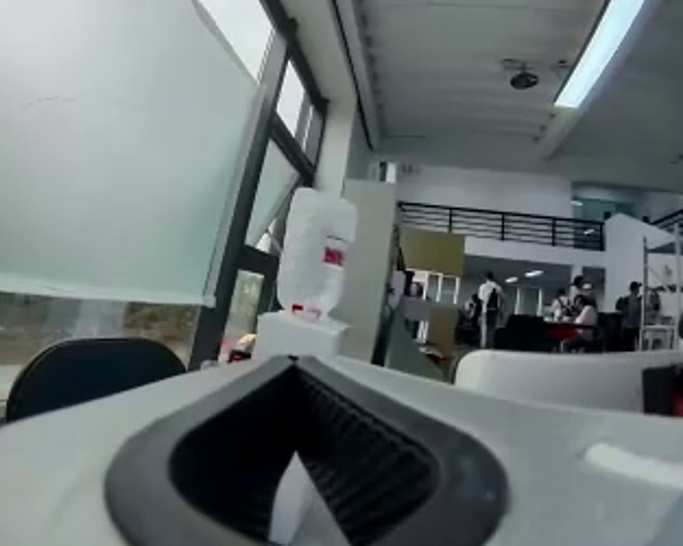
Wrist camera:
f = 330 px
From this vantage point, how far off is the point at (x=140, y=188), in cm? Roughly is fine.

97

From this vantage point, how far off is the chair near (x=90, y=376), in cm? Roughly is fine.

47

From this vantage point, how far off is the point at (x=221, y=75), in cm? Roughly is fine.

122

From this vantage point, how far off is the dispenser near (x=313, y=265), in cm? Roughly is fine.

112

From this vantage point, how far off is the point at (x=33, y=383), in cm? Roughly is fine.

36

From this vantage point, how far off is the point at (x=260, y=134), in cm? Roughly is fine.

155

